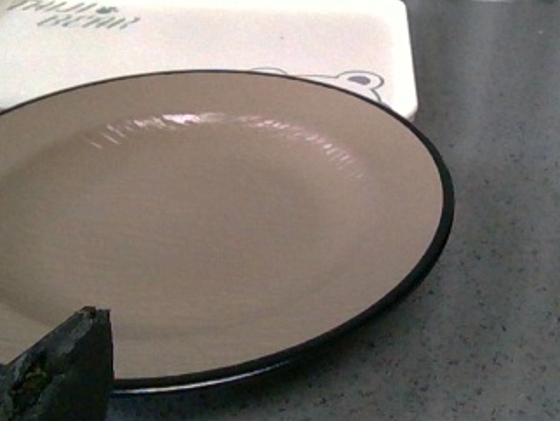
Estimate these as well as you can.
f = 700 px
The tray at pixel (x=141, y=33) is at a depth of 59cm.
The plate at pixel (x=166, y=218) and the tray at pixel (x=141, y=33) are 32cm apart.
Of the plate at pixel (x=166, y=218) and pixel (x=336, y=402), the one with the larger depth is the plate at pixel (x=166, y=218).
